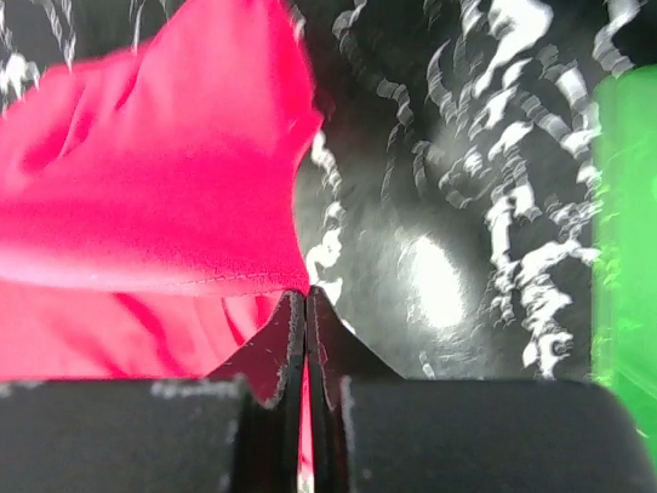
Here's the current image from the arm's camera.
What distance is there between the surface at (212,115) and the surface at (535,35)?

178mm

Looking at this photo, what's the depth of the surface at (652,204)?

275mm

Depth to the surface at (500,79), please.

265mm

Can you measure the surface at (587,136) to the surface at (652,204)?

55mm

Between the surface at (446,257) and the surface at (535,35), which is further from where the shot was taken?

The surface at (446,257)

Could you estimate how far the surface at (212,115) is from the camera?

241mm

camera to the surface at (587,136) distance pls

268mm

